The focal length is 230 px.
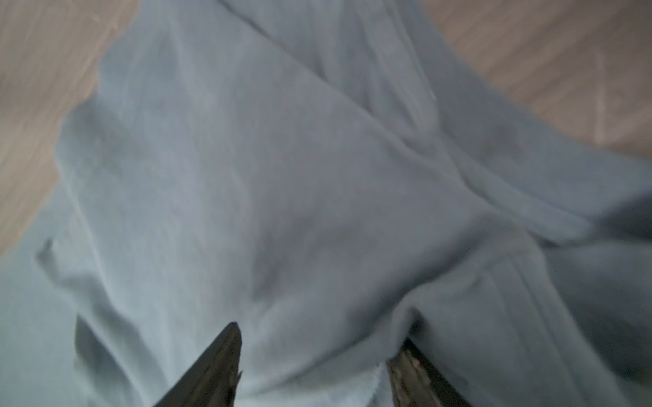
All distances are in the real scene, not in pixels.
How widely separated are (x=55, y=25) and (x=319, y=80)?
185 mm

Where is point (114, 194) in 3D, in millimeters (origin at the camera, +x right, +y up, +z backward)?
(-114, 6, -130)

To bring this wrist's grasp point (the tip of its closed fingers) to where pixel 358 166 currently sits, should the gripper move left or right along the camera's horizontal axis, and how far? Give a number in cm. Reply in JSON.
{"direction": "right", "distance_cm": 2.0}

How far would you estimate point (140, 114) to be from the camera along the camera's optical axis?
4.92 inches

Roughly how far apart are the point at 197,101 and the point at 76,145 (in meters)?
0.091

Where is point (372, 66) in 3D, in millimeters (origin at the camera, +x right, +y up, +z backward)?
(23, 52, -91)

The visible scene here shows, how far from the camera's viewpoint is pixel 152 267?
0.125m

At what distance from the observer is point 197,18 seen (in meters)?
0.110

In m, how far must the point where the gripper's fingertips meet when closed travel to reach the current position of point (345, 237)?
0.041

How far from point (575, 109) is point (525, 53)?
0.078 feet

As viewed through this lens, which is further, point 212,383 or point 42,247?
point 42,247

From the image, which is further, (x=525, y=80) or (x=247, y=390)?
(x=247, y=390)

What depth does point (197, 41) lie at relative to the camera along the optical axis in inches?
4.36

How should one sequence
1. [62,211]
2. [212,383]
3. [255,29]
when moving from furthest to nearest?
[62,211] > [255,29] > [212,383]

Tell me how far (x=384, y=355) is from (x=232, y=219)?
0.087 metres

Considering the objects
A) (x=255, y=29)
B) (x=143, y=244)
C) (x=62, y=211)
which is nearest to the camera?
(x=255, y=29)

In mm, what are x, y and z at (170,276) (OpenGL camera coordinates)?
(-76, -35, -122)

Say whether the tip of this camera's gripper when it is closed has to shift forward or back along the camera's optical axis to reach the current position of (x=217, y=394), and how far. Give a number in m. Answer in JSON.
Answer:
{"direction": "back", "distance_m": 0.022}

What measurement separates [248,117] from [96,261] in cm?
12.6

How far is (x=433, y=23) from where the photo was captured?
0.278ft

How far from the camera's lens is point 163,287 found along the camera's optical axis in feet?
0.405

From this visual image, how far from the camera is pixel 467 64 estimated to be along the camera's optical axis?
0.083 m

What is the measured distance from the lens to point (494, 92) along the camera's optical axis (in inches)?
3.22

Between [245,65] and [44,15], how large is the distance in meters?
0.161

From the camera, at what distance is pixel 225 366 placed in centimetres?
7.6

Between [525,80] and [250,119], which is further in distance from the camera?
[250,119]

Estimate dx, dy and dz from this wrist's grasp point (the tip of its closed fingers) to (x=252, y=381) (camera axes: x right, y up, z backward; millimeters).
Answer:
(-29, -32, -20)
